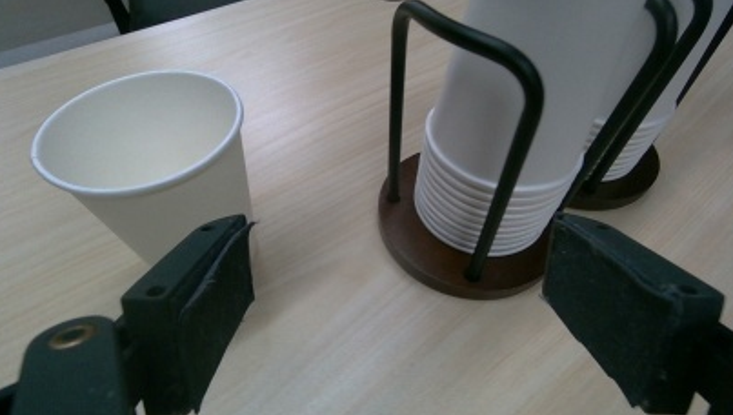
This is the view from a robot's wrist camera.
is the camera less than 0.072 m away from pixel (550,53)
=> no
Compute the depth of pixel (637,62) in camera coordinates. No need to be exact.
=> ~19 cm
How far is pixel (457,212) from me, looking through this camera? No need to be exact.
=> ~19 cm
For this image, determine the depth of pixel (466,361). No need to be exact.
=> ~19 cm
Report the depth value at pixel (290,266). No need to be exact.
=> ~22 cm
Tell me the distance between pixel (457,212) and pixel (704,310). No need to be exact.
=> ~13 cm
